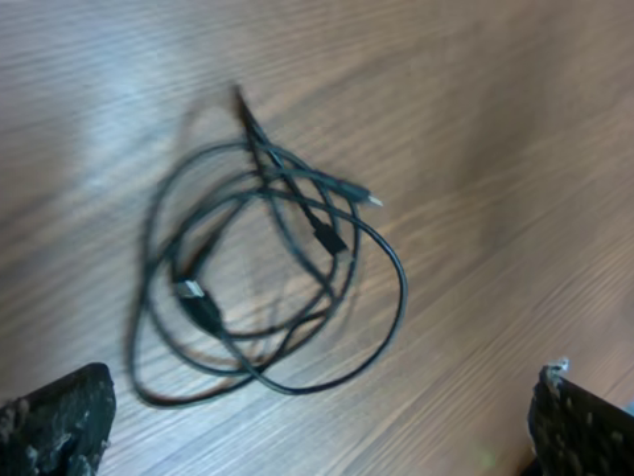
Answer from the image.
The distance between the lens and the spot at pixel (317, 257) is 30.7cm.
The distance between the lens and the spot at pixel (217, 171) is 26.1cm.
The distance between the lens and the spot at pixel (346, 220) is 30.7cm.
